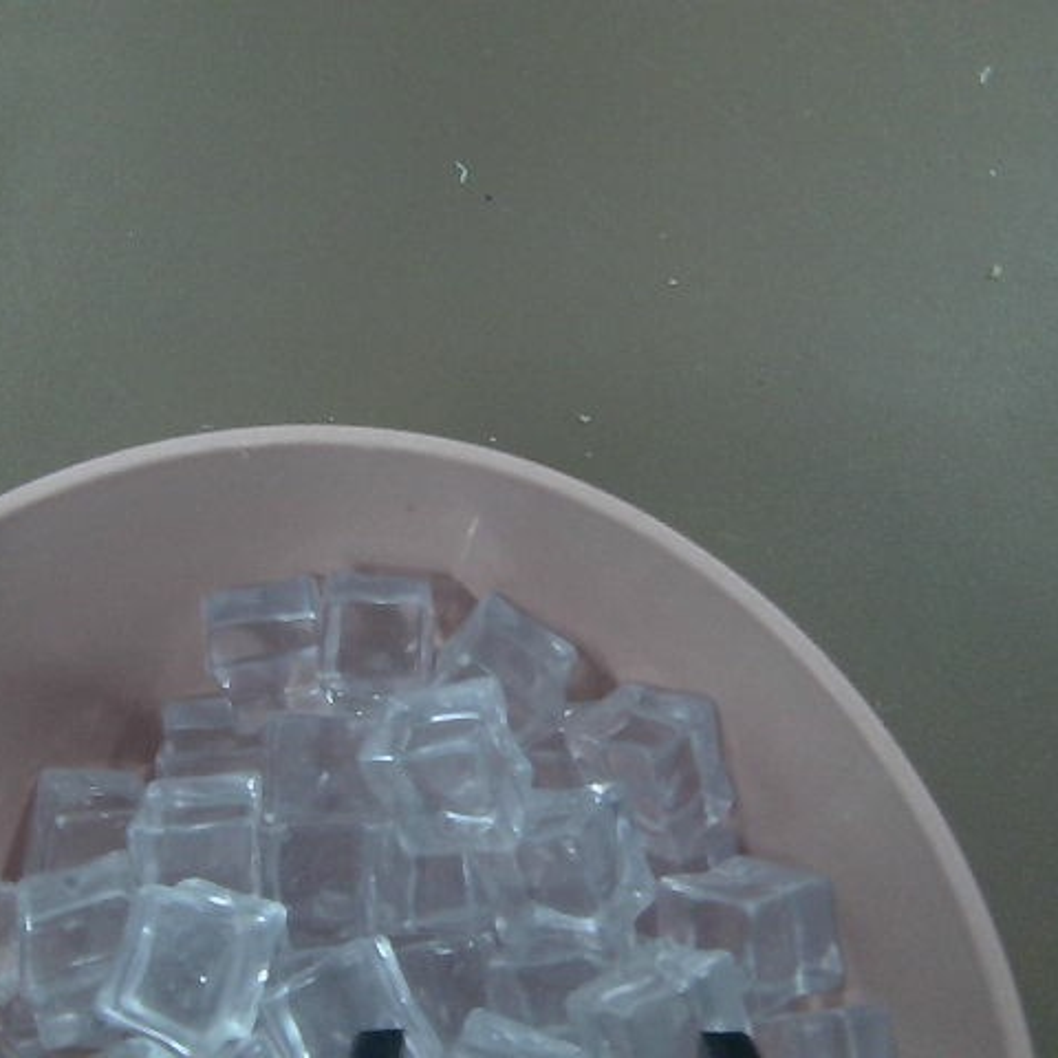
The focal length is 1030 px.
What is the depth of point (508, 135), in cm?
30.4
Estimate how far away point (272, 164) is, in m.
0.299
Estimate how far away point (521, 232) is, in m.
0.293
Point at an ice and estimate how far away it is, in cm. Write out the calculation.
Location: (759, 909)
Edges: (738, 857), (759, 1012)
Size in pixels = √((759 - 738)² + (1012 - 857)²) = 156 px
Real size ≈ 2.4 cm
Depth = focal length · real size / size in pixels = 1030 · 2.4 / 156 = 15.8 cm
